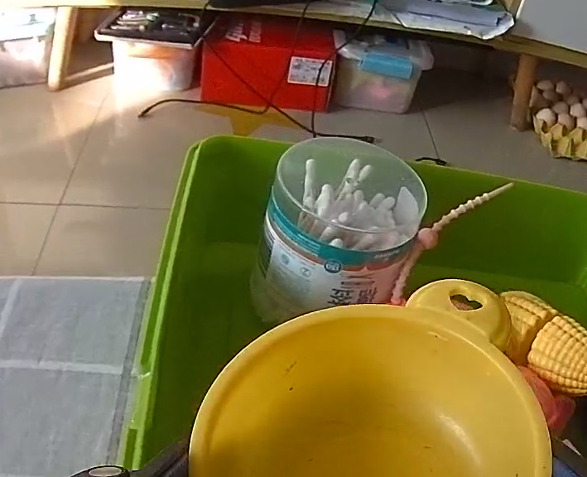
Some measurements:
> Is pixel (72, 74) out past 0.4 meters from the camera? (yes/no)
yes
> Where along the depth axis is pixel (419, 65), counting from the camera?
~106.5 centimeters
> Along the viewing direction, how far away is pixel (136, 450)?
~17.7 centimeters
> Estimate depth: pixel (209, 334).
~29.7 centimeters
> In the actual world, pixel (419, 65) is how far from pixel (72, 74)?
~63.7 centimeters
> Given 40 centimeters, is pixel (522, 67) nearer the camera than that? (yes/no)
no
